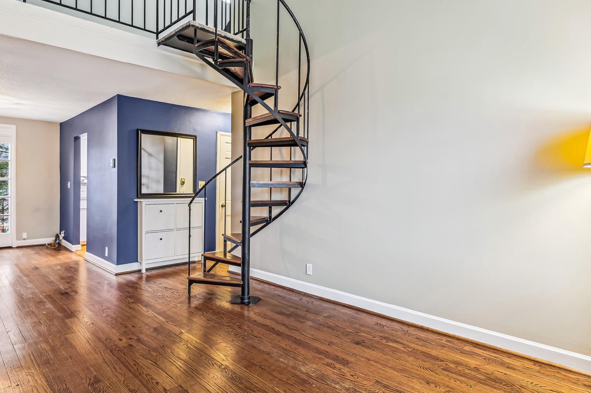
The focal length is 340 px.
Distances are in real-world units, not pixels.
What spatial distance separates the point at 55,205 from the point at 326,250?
19.7ft

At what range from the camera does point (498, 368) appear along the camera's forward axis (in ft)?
8.15

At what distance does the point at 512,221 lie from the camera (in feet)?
8.92

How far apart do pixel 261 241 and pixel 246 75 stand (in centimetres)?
206

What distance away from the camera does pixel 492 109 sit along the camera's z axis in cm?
278

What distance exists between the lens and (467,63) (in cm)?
288

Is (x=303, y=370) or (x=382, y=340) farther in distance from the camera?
(x=382, y=340)

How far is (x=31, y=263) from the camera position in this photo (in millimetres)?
4852

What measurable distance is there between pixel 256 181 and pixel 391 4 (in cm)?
233

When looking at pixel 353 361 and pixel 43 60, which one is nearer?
pixel 353 361

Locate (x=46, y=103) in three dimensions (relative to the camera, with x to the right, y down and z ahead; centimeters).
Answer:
(-387, -145, 483)

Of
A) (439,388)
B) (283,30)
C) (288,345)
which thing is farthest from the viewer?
(283,30)

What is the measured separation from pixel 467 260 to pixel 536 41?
1.68m

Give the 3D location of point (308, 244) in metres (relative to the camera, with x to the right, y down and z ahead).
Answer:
(0.13, 0.54, 3.86)

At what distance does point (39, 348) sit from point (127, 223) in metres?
2.44

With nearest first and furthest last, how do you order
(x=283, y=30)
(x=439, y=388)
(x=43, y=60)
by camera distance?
(x=439, y=388) < (x=43, y=60) < (x=283, y=30)

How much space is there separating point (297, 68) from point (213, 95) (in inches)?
56.4

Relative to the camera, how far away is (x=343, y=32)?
3564 mm

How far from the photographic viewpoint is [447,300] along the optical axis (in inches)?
118

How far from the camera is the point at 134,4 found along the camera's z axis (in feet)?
15.3

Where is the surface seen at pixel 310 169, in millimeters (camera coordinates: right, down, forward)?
(149, -307, 3849)

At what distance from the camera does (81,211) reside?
6.26 meters

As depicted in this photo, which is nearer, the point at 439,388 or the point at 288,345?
the point at 439,388
